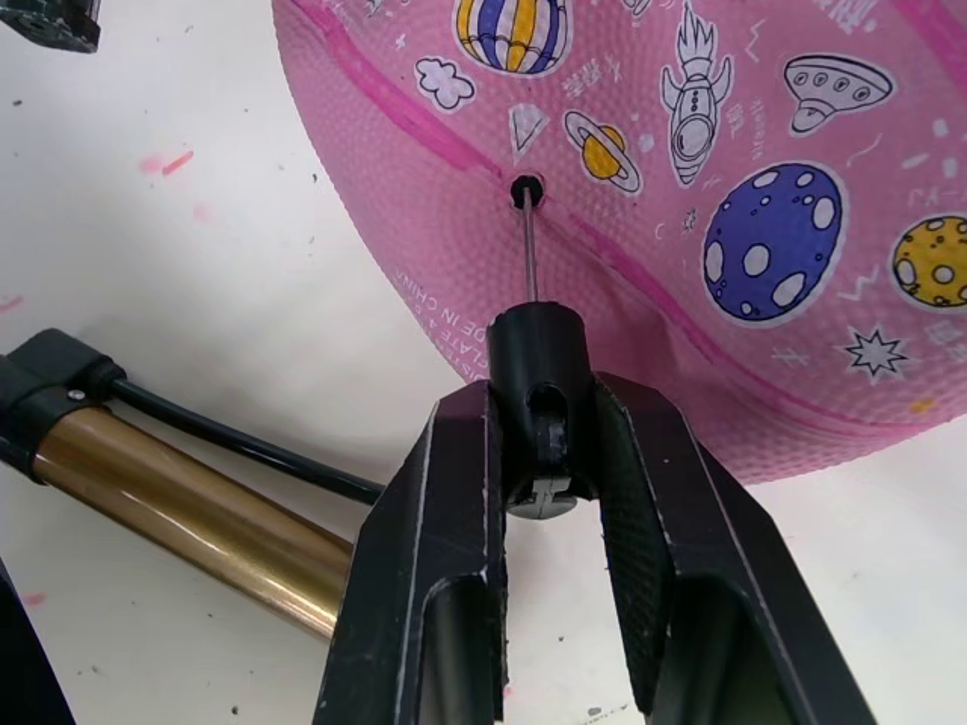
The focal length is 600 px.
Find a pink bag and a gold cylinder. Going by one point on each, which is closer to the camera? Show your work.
Pink bag: pixel (747, 162), depth ≈ 9.6 cm
Gold cylinder: pixel (213, 521), depth ≈ 18.1 cm
Compare the depths: 9.6 < 18.1
Closer: pink bag
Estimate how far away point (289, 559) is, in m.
0.178
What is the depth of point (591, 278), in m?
0.120
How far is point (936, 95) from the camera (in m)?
0.073
